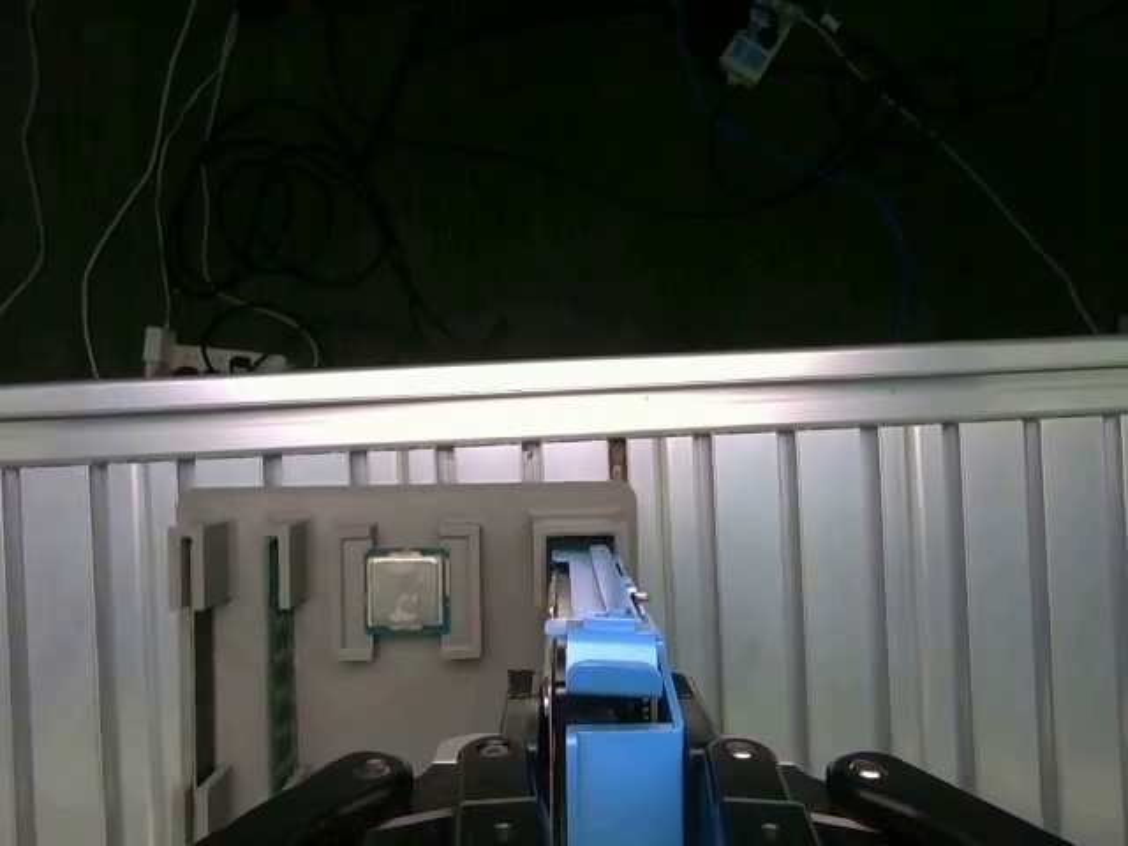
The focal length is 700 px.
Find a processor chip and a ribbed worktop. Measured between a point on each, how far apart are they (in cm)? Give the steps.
Processor chip: pixel (408, 591), depth ≈ 30.2 cm
Ribbed worktop: pixel (882, 584), depth ≈ 33.0 cm
Difference across the image ≈ 21.9 cm
Depth difference = 33.0 - 30.2 = 2.8 cm
Total distance = sqrt(difference across the image^2 + depth difference^2) = sqrt(21.9^2 + 2.8^2) = 22.1 cm
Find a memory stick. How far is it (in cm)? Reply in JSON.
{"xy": [275, 661], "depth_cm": 29.2}
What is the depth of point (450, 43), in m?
1.154
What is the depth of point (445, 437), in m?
0.324
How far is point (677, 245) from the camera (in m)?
1.170
